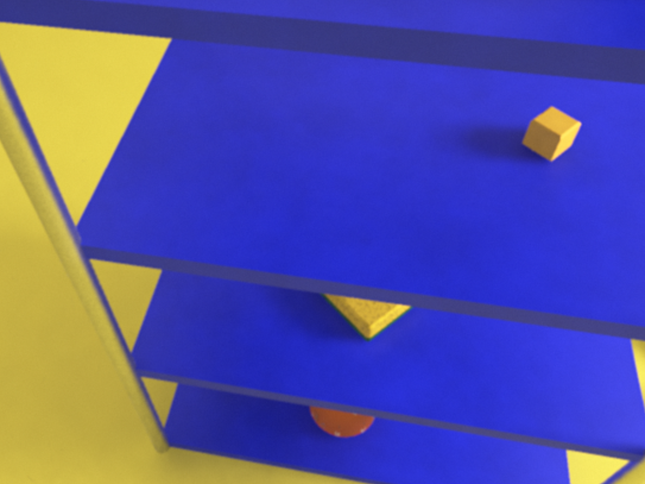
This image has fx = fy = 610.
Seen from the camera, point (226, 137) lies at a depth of 44.0 centimetres.
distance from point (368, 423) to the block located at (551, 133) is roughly 37.6 centimetres
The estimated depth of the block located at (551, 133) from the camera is 42.0 centimetres.
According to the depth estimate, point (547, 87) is 48.5 centimetres from the camera.
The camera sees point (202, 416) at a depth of 67.9 centimetres.
